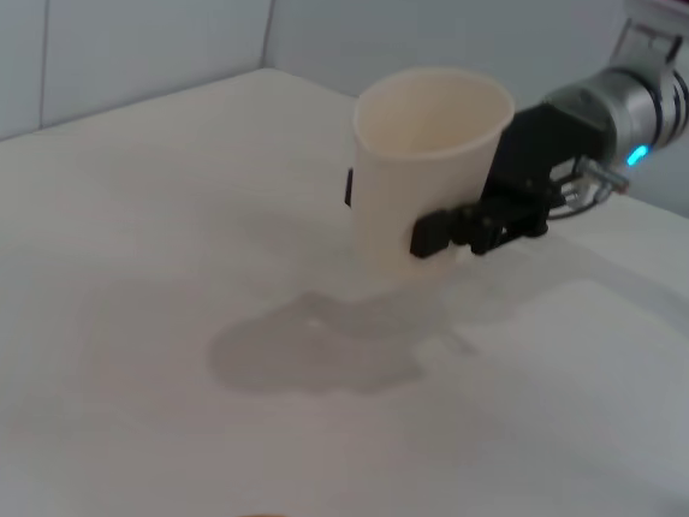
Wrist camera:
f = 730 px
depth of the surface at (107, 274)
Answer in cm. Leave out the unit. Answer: 44.2
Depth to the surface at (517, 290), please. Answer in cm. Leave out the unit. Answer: 56.9
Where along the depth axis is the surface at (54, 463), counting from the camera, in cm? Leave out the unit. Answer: 31.2
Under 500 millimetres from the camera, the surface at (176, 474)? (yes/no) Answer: Yes.
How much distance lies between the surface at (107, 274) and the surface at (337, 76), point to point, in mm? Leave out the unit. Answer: 529
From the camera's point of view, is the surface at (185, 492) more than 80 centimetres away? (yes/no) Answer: No.
